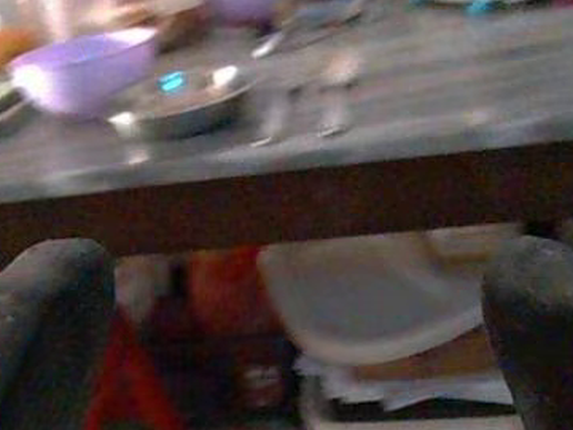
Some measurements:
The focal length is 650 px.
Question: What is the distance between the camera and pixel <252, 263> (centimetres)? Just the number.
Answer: 105.2

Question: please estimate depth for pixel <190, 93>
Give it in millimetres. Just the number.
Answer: 586

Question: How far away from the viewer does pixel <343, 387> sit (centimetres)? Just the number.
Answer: 89.7

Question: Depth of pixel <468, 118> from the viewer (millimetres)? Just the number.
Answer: 467

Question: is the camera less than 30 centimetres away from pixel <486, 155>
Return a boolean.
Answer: false

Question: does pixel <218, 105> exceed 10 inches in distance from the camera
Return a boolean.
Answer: true

